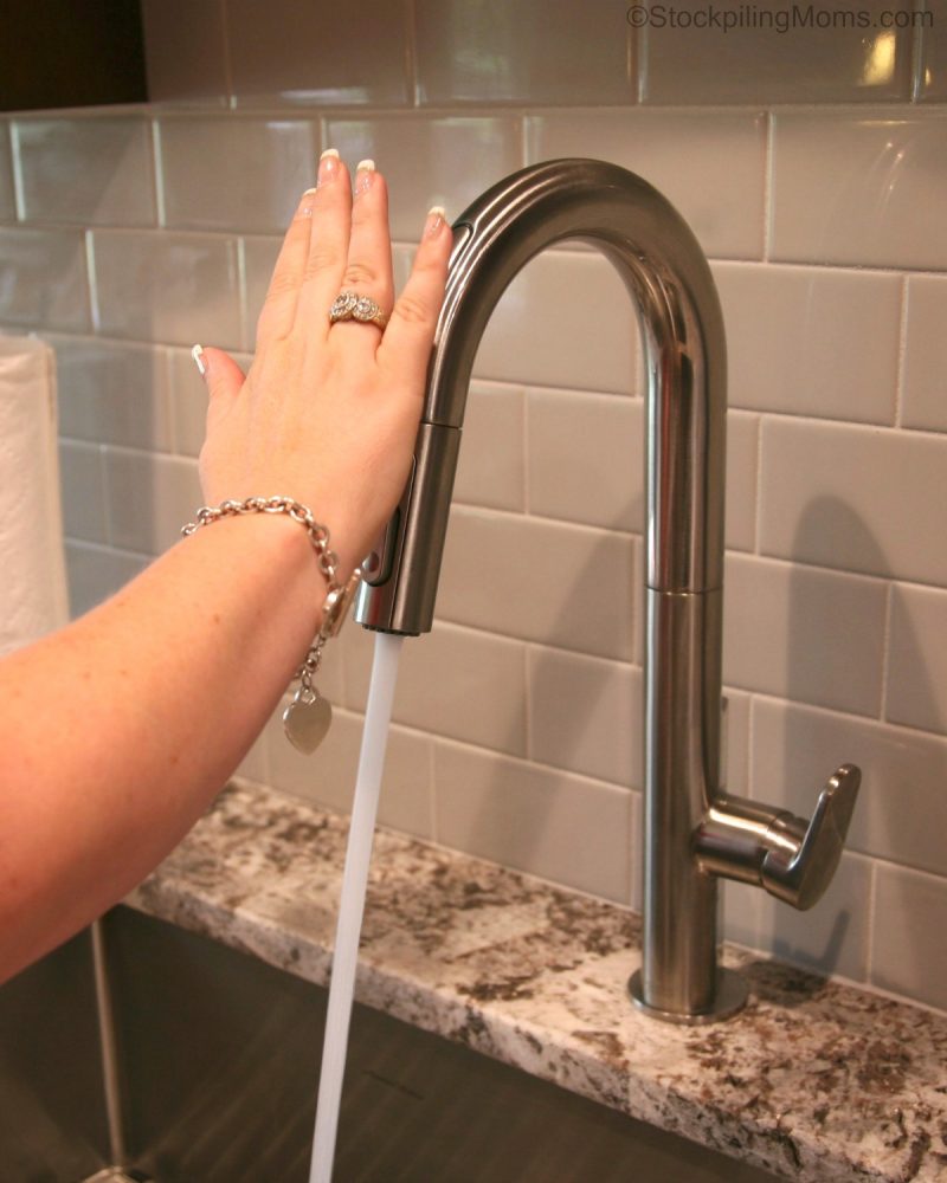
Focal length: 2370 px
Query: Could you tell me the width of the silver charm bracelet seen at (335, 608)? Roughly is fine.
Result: 0.07 metres.
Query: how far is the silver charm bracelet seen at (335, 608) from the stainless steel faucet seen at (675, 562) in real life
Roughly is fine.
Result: 0.24 metres.
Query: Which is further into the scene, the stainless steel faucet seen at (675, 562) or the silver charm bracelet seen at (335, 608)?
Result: The stainless steel faucet.
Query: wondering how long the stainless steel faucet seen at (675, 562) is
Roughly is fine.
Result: 0.38 metres.
